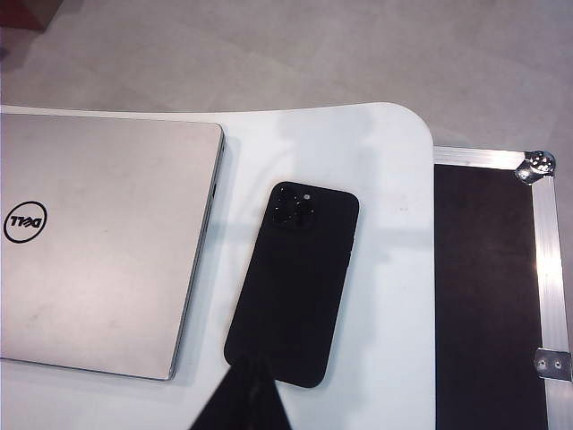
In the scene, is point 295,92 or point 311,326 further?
point 295,92

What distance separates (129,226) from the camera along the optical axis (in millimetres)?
353

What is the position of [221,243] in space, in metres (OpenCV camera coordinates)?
(-0.062, 0.026, 0.360)

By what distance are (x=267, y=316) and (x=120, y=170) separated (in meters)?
0.192

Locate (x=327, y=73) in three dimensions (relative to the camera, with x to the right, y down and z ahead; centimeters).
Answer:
(11.0, -43.3, 126.6)

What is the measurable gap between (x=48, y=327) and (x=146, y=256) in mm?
92

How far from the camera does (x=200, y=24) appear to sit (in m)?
1.398

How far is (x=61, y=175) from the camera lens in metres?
0.380

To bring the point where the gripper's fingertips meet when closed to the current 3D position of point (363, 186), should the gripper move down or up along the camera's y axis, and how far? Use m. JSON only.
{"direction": "up", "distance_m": 0.061}

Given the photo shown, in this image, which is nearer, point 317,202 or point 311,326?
point 311,326

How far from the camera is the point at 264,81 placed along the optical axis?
50.30 inches

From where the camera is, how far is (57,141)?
395mm

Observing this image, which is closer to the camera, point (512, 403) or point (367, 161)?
point (367, 161)

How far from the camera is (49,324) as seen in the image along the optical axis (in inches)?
12.86

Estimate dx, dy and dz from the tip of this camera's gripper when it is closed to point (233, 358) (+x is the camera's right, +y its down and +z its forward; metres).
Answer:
(-0.036, 0.074, 0.217)

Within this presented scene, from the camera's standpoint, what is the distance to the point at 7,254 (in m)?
0.354

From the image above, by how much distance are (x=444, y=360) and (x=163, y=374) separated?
31.5cm

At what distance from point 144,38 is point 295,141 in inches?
49.00

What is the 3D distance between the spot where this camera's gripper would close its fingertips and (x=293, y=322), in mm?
227

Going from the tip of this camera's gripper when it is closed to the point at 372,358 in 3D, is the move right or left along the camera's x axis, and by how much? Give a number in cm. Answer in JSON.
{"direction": "right", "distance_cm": 7.0}

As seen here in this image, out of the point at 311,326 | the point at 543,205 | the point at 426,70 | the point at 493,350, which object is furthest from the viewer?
the point at 426,70

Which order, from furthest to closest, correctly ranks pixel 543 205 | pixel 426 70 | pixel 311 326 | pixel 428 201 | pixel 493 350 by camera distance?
pixel 426 70 → pixel 543 205 → pixel 493 350 → pixel 428 201 → pixel 311 326

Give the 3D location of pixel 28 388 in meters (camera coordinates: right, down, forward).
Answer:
(-0.212, 0.140, 0.327)

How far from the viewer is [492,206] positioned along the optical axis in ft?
1.746

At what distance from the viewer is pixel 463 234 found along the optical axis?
1.709 ft

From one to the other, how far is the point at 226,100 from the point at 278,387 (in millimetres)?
1087

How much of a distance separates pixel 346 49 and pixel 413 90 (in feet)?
0.847
